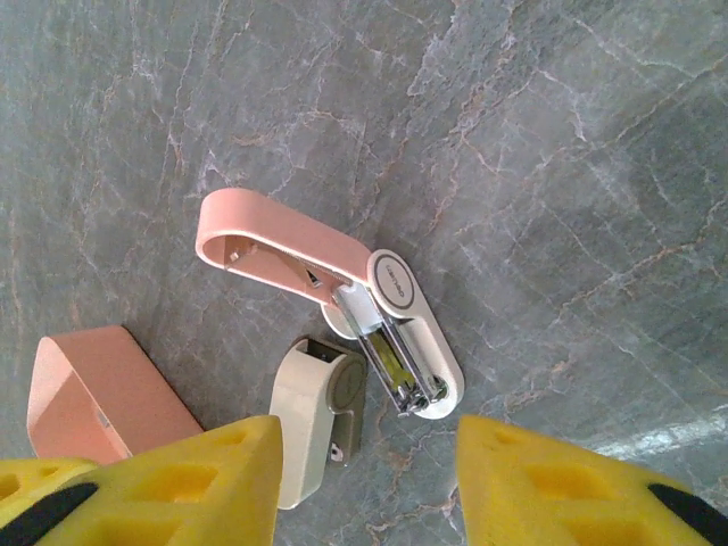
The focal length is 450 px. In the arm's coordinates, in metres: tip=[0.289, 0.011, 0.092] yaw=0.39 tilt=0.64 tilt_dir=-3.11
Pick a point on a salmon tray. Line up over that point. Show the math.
Salmon tray: pixel (100, 393)
Where the gripper would land: (498, 325)
Gap right in the image: about -0.209 m
Gap up in the image: about -0.071 m
Image right, in the arm's axes = (cos(yaw), sin(yaw)) = (cos(0.39), sin(0.39)) = (0.925, 0.380)
Image up, in the arm's axes = (-sin(yaw), cos(yaw)) = (-0.380, 0.925)
Move = gap right * image right + gap up * image up = -0.209 * (0.925, 0.380) + (-0.071) * (-0.380, 0.925) = (-0.166, -0.145) m
Goal = tip + move = (0.289, 0.011) + (-0.166, -0.145) = (0.123, -0.134) m
Distance to move = sqrt((-0.166)^2 + (-0.145)^2) = 0.220 m
Lined up to begin with (within 0.02 m)? 0.220 >= 0.02, so no
